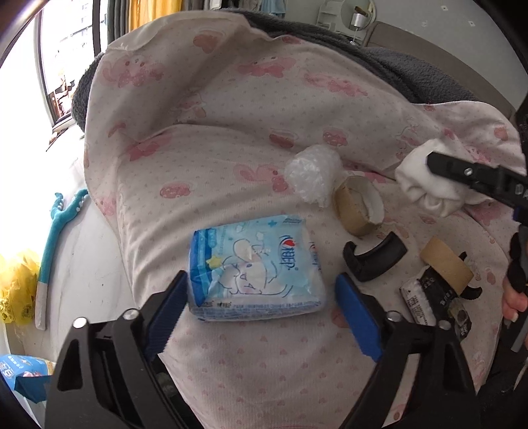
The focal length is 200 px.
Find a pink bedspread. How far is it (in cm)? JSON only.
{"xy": [231, 158], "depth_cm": 19.5}
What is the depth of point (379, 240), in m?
0.15
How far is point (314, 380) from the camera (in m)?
0.08
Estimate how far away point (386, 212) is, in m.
0.18
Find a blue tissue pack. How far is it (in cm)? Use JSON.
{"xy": [254, 267], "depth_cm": 10.4}
